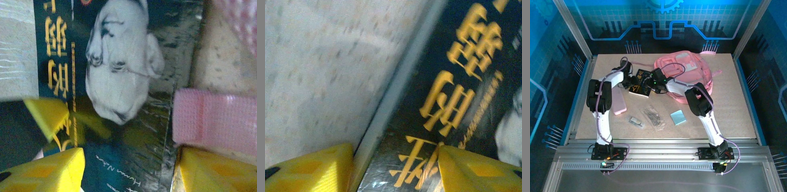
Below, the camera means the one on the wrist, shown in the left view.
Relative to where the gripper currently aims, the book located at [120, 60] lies 1 centimeter to the left and 5 centimeters up.
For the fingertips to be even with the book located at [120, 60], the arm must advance 3 centimeters.
